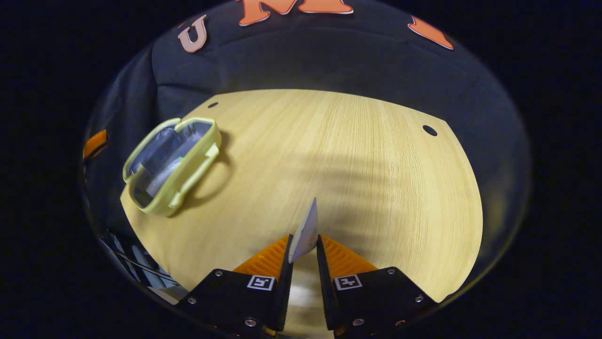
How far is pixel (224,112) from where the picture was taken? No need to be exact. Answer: 471 mm.
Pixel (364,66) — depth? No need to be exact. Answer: Close to 322 mm.
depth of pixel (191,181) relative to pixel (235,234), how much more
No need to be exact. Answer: My estimate is 42 mm.
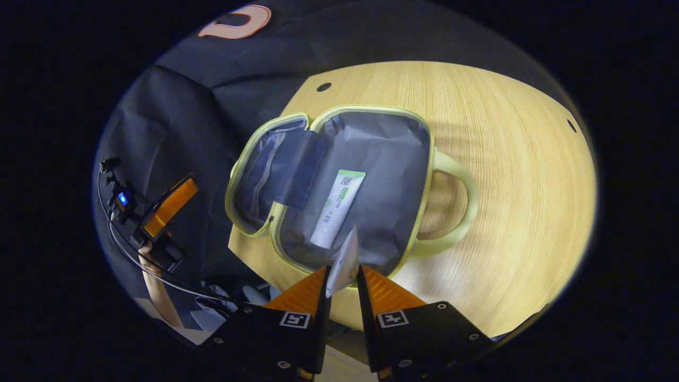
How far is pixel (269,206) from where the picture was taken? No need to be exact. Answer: 373 mm.
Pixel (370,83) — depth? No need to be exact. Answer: Close to 382 mm.
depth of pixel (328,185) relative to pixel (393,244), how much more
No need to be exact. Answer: My estimate is 99 mm.
